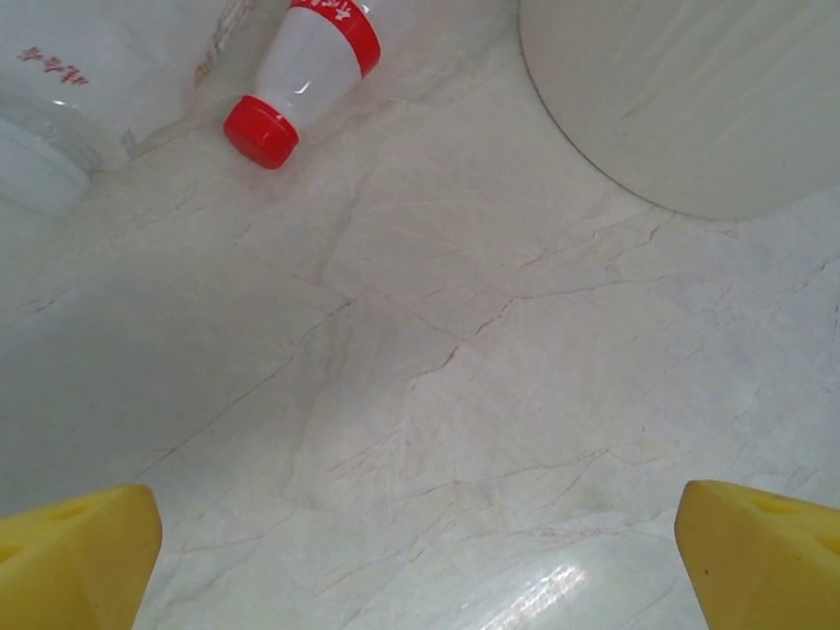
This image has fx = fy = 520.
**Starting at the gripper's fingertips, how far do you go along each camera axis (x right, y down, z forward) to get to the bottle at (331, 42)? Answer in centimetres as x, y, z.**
(-3.6, -15.3, 12.8)

